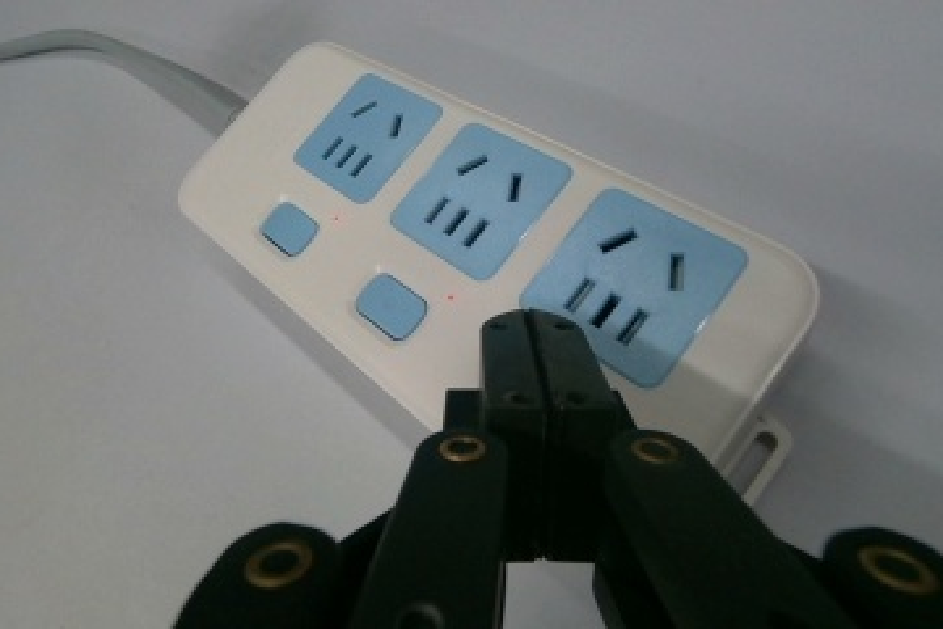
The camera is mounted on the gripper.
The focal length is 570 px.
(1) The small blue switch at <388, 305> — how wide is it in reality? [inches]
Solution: 0.4 in
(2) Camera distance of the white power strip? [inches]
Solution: 5.5 in
